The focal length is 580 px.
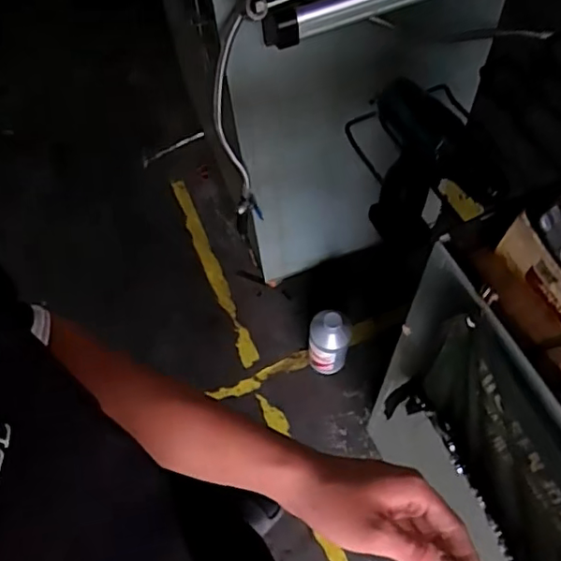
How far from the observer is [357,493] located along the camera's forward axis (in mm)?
389

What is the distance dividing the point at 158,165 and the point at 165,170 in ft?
0.10

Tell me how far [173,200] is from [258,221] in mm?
634

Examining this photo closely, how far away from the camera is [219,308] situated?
1.59 metres

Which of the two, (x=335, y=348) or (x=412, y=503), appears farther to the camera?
(x=335, y=348)

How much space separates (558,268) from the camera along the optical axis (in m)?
0.45

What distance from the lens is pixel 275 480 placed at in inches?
15.77

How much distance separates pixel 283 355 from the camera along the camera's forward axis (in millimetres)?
1518

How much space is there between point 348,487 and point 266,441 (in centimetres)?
6.4

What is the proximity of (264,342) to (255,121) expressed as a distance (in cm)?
69.8

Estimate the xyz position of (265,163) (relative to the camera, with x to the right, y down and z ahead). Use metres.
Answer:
(-0.029, -0.219, 1.087)

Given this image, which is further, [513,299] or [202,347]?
[202,347]

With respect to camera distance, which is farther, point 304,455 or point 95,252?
point 95,252

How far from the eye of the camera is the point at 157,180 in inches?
70.37

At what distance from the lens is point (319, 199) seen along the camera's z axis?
1.19m

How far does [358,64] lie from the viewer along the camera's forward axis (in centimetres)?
91.6

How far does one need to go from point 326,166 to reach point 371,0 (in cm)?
39.8

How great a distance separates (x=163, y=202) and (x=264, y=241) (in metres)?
0.59

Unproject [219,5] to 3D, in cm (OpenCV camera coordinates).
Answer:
(-7.9, -35.6, 75.1)

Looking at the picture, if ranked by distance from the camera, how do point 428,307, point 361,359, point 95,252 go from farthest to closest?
point 95,252 → point 361,359 → point 428,307

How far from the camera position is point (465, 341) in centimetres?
54.6

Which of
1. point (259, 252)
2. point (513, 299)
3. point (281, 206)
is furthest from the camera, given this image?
point (259, 252)

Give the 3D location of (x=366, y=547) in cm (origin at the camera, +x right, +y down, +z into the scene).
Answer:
(5.6, 17.5, 38.0)
